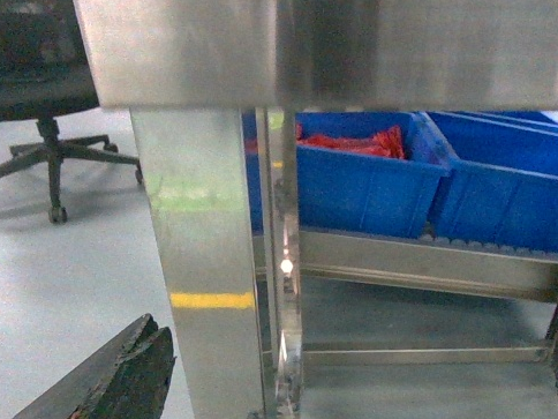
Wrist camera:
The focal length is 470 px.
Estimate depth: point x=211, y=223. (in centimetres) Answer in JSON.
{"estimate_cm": 17.5}
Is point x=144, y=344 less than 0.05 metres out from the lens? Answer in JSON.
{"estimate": false}
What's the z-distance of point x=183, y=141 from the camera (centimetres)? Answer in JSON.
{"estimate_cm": 16.4}
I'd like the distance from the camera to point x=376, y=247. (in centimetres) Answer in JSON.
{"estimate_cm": 89.2}
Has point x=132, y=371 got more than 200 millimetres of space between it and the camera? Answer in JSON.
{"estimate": false}
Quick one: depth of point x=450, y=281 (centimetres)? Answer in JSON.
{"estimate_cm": 92.1}
